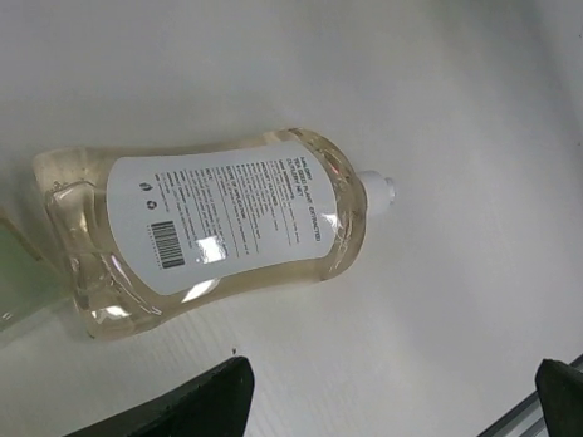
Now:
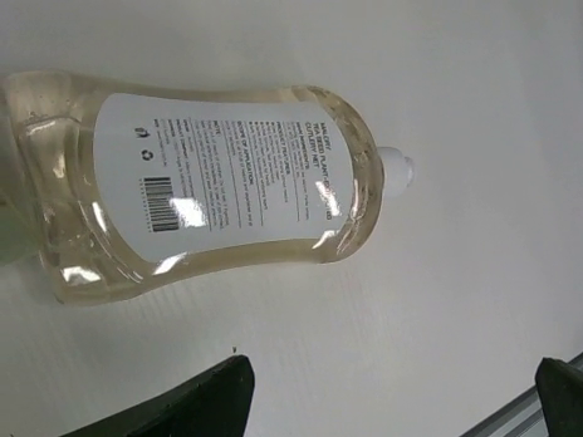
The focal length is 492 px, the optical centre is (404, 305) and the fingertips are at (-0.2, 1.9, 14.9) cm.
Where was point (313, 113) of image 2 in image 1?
[293, 150]
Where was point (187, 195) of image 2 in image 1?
[189, 234]
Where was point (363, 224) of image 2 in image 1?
[351, 241]
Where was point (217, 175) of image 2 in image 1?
[213, 214]
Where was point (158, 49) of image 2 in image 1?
[158, 116]
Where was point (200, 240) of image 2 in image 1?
[205, 271]
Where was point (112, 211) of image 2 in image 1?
[126, 255]
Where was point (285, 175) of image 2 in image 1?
[273, 206]
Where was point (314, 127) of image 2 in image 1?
[295, 162]
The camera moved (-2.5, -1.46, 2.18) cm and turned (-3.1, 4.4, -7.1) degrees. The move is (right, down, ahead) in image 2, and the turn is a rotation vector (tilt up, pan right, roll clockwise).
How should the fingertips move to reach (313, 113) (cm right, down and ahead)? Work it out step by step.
Match in image 1: (293, 150)
Lens distortion: small
Without the rotation = (293, 150) rotated by (3.1, -4.4, 7.1) degrees = (273, 101)
Shift in x = 273 - 313 = -40 px
Pixels from centre = 273 - 404 = -131 px
Depth = (focal length · move right - pixels from centre · move ahead) / shift = (492 · (-2.5) - (-131) · 2.18) / (-40) = (-1230 - (-285.58)) / (-40) = -944.42 / (-40) = 23.6 cm
Right of the camera = (x - centre x) · depth / focal length = (313 - 404) · 23.6 / 492 = -4.4 cm
Down from the camera = (y - centre y) · depth / focal length = (113 - 305) · 23.6 / 492 = -9.2 cm
From the fingertips = (right, down, depth) - fingertips = (-4.4, -9.2, 23.6) - (-0.2, 1.9, 14.9) = (-4.2, -11.1, 8.7) cm
Would closing now pinch that exact spot? no
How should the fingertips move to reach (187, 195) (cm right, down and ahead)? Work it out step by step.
Match in image 1: (189, 234)
Lens distortion: small
Without the rotation = (189, 234) rotated by (3.1, -4.4, 7.1) degrees = (153, 174)
Shift in x = 153 - 187 = -34 px
Pixels from centre = 153 - 404 = -251 px
Depth = (focal length · move right - pixels from centre · move ahead) / shift = (492 · (-2.5) - (-251) · 2.18) / (-34) = (-1230 - (-547.18)) / (-34) = -682.82 / (-34) = 20.1 cm
Right of the camera = (x - centre x) · depth / focal length = (187 - 404) · 20.1 / 492 = -8.9 cm
Down from the camera = (y - centre y) · depth / focal length = (195 - 305) · 20.1 / 492 = -4.5 cm
From the fingertips = (right, down, depth) - fingertips = (-8.9, -4.5, 20.1) - (-0.2, 1.9, 14.9) = (-8.7, -6.4, 5.2) cm
Would closing now pinch that exact spot? no
